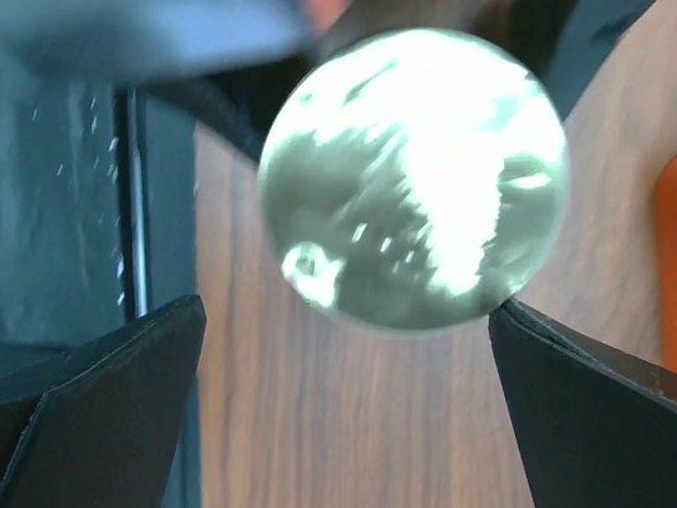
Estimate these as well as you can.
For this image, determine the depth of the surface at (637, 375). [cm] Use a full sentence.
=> Relative to the camera, the surface at (637, 375) sits at a depth of 8.1cm.
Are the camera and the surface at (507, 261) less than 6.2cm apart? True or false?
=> false
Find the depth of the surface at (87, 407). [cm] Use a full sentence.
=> Relative to the camera, the surface at (87, 407) sits at a depth of 8.4cm.
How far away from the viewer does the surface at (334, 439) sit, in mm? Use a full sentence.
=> The range from the camera to the surface at (334, 439) is 247mm.
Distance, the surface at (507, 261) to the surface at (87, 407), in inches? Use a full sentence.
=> In the real scene, the surface at (507, 261) and the surface at (87, 407) are separated by 4.1in, point to point.
